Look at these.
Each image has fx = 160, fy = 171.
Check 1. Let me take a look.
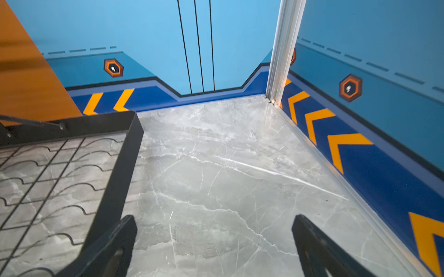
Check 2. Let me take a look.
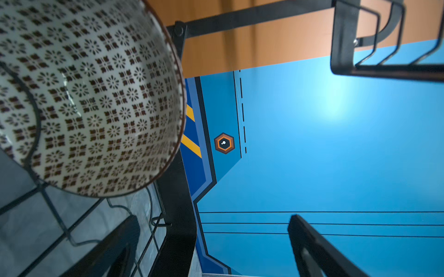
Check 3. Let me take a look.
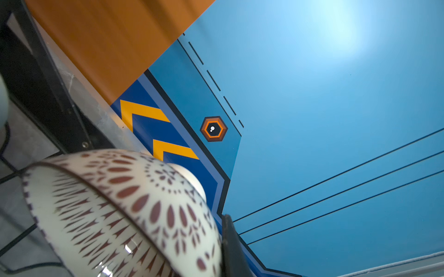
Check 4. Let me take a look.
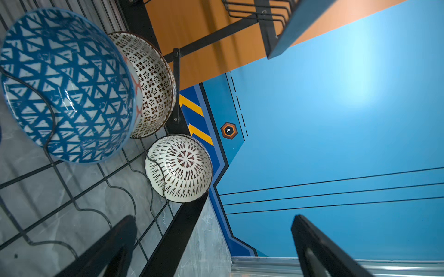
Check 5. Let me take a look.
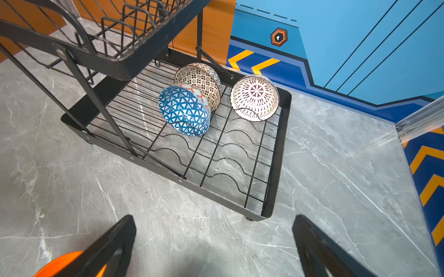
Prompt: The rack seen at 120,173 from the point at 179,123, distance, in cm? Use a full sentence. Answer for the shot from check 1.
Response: The rack seen at 120,173 and the point at 179,123 sit about 19.8cm from each other.

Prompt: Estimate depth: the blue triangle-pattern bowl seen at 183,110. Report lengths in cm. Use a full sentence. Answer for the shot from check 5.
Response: The distance from the camera to the blue triangle-pattern bowl seen at 183,110 is 31.3cm.

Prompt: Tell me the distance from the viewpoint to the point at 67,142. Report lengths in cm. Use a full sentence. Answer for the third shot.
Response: The point at 67,142 sits 14.3cm from the camera.

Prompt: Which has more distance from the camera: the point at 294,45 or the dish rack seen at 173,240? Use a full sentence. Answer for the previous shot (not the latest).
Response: Of the two, the dish rack seen at 173,240 and the point at 294,45, the farther is the point at 294,45.

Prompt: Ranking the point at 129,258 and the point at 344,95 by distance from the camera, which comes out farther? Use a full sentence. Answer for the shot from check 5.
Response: Comparing the point at 129,258 with the point at 344,95, the object at greater depth is the point at 344,95.

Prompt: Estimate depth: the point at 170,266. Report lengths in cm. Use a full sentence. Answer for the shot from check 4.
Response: The distance between the lens and the point at 170,266 is 20.3cm.

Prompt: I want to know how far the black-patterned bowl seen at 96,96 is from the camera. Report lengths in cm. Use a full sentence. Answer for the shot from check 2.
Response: The camera sees the black-patterned bowl seen at 96,96 at a depth of 12.8cm.

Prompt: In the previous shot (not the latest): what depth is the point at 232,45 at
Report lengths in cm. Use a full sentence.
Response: From where the picture was taken, the point at 232,45 is about 35.9cm away.

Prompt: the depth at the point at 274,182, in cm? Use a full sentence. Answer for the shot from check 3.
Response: From the look of it, the point at 274,182 is 29.5cm from the camera.

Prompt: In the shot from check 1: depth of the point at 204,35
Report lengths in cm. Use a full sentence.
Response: The range from the camera to the point at 204,35 is 40.0cm.

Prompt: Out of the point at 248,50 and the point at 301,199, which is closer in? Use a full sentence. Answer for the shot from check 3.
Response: Weighing the point at 248,50 against the point at 301,199 for camera distance, the nearer is the point at 248,50.

